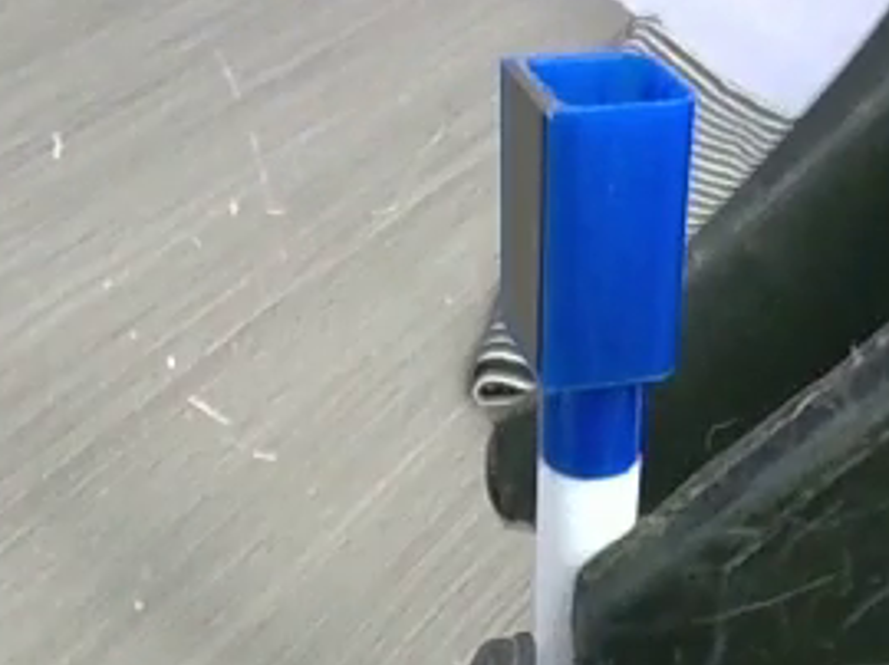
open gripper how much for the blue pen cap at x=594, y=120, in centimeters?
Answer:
approx. 1.4 cm
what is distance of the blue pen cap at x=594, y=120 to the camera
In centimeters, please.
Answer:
approx. 9.0 cm
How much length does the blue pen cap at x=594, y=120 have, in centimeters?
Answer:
approx. 2.5 cm
